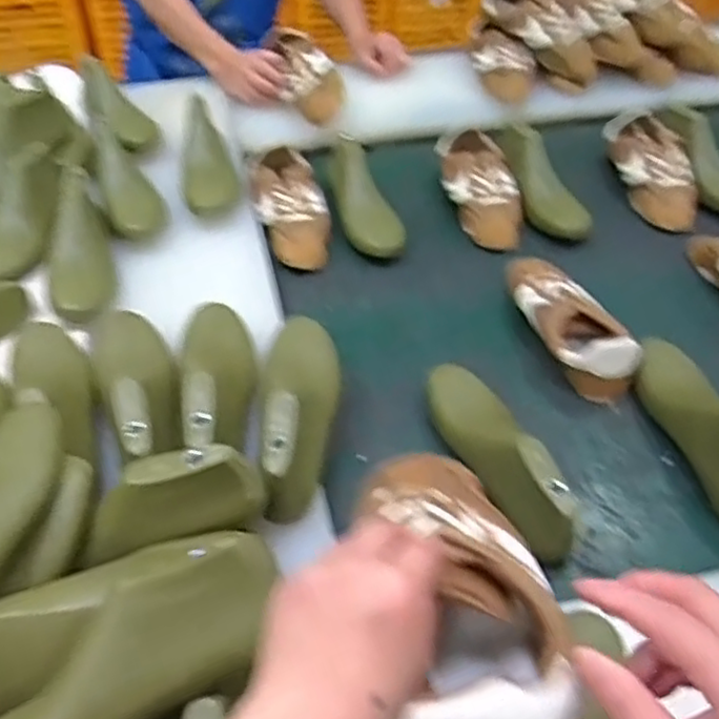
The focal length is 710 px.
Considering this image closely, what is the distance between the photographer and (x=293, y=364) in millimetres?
732

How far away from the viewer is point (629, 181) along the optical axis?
1109mm

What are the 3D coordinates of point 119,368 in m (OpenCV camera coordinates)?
(-0.257, 0.010, 0.748)

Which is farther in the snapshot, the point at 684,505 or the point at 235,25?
the point at 235,25

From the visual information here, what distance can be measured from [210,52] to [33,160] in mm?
449

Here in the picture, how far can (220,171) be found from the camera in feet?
3.316

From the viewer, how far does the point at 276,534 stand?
0.637 m

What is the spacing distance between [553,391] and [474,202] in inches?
13.73

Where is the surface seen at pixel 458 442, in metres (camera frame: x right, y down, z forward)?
(0.103, 0.086, 0.736)

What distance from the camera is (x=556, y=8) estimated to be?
4.095 ft

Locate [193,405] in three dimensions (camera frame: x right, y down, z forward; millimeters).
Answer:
(-152, 42, 644)

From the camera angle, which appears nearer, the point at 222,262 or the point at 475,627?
the point at 475,627

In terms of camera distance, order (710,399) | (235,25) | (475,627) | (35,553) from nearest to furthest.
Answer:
(475,627)
(35,553)
(710,399)
(235,25)

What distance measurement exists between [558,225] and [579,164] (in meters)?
0.191

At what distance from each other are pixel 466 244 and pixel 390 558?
77.4cm

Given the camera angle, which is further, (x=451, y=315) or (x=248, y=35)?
(x=248, y=35)

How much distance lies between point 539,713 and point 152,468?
0.359 meters

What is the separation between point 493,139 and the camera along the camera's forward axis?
112.3cm

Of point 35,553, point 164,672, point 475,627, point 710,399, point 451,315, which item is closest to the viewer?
point 475,627

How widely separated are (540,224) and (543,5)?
45.2 centimetres

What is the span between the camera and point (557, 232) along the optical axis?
103.4 centimetres

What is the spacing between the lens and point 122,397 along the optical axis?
64.3cm

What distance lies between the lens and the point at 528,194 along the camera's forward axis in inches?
42.07
